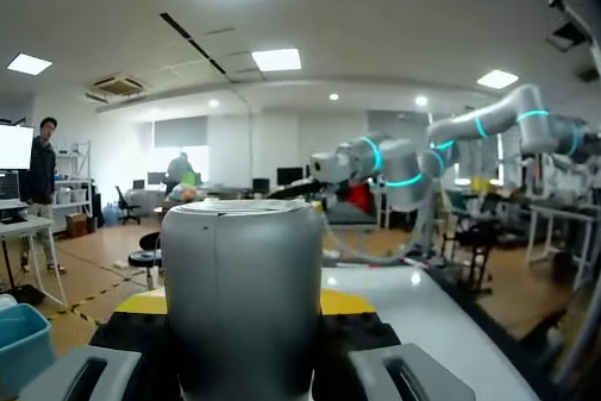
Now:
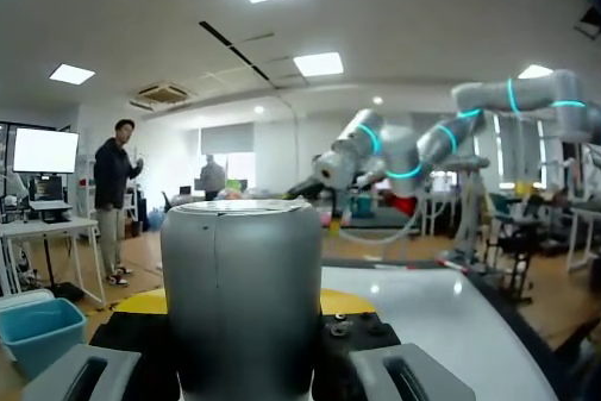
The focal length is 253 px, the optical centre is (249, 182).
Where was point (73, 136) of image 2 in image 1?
[30, 130]
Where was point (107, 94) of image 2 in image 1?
[63, 85]
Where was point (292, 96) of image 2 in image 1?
[247, 91]
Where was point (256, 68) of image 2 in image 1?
[213, 61]
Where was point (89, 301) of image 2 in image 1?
[50, 304]
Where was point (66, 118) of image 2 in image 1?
[21, 110]
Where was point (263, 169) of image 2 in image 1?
[216, 163]
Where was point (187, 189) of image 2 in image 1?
[140, 183]
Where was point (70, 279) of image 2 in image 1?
[30, 281]
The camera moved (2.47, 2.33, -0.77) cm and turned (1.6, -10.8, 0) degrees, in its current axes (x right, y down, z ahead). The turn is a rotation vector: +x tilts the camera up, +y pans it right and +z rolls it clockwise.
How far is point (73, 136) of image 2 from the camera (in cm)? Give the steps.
In image 1: (30, 130)
Lens distortion: too large to triangulate
Depth by eye ≈ 178.0 cm
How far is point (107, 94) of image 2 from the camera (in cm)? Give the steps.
In image 1: (63, 85)
Lens distortion: too large to triangulate
Depth by eye ≈ 375.8 cm
